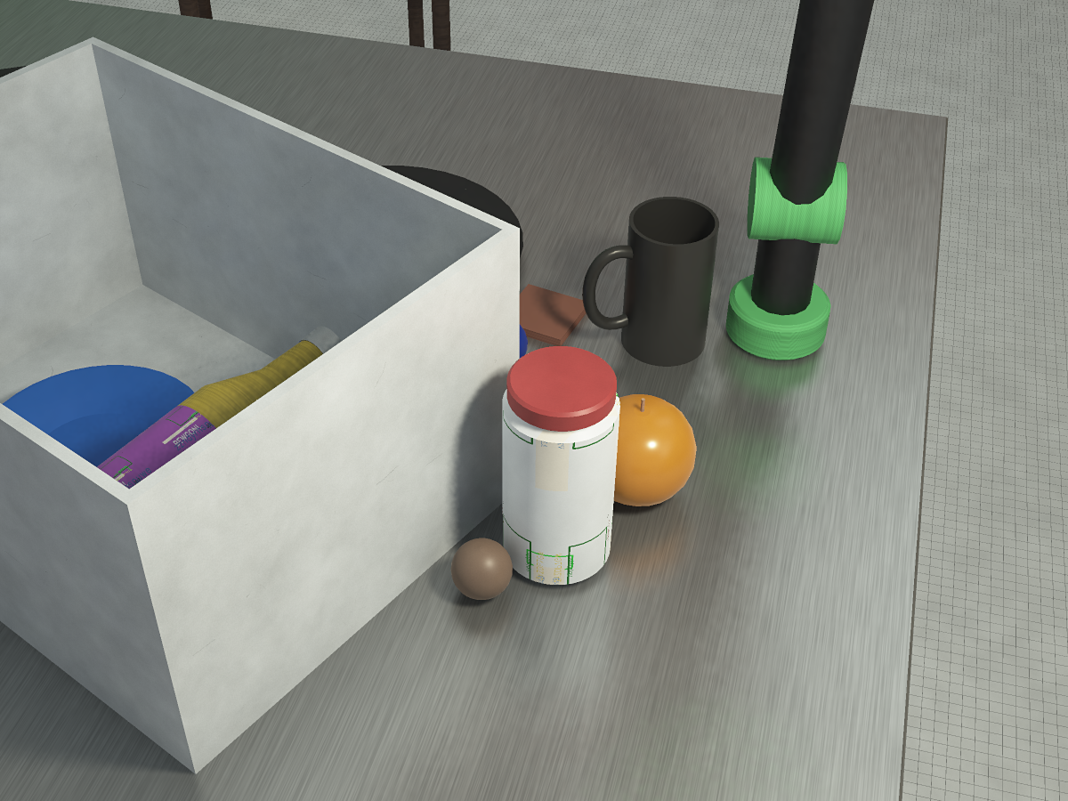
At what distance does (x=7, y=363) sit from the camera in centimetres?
107.5

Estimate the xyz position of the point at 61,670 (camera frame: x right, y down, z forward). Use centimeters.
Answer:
(-29.1, 16.7, 85.7)

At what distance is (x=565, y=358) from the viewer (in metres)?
0.853

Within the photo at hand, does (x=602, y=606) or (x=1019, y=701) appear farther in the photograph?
(x=1019, y=701)

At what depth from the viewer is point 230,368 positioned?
1074mm

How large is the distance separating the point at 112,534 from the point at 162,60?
2.954 ft

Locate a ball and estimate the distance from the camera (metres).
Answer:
(481, 569), 0.878 metres

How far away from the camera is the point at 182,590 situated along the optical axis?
2.360 feet

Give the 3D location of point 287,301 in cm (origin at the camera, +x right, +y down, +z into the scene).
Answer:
(-18.3, -7.4, 103.0)

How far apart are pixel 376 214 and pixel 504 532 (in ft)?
0.735

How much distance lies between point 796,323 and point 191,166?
471mm

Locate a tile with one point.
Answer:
(549, 314)

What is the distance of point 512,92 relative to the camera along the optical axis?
4.653 feet

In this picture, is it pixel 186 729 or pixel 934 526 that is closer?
pixel 186 729

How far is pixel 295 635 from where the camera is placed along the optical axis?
82.7 cm

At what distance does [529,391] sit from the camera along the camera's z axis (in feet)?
2.721

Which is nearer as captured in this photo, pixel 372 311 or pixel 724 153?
pixel 372 311

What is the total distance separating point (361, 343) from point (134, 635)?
0.198 m

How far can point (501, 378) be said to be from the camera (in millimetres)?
897
